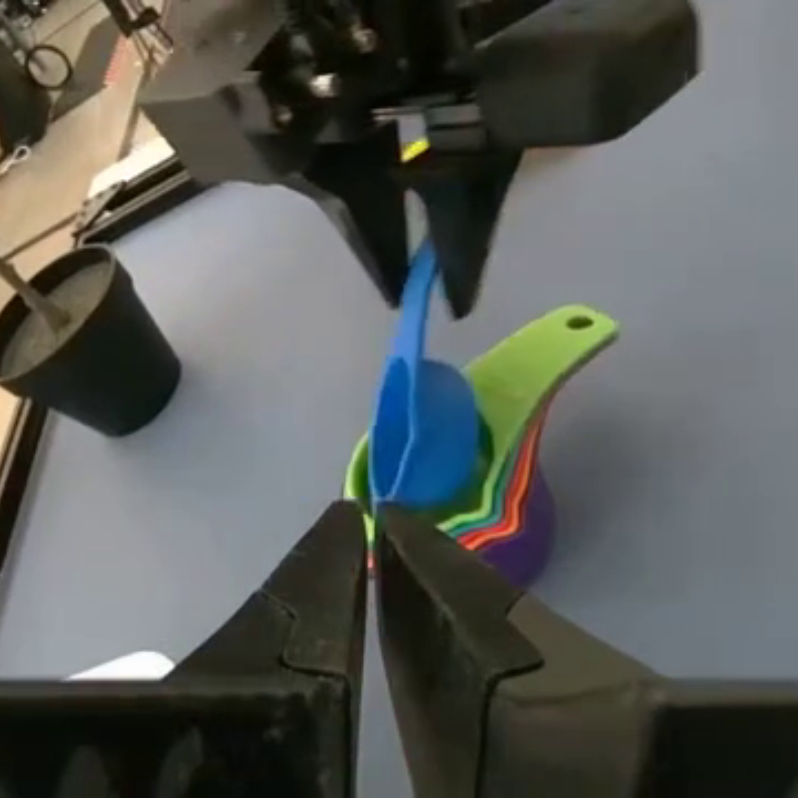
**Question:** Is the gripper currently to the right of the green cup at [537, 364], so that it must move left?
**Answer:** No

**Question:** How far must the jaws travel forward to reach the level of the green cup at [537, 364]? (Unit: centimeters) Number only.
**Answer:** 19.0

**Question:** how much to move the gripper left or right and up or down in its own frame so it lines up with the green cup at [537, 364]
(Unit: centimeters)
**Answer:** 8.6 to the right; 3.0 down

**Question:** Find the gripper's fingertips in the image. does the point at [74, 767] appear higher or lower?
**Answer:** Lower

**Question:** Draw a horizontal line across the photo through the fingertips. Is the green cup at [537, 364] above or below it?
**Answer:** Above

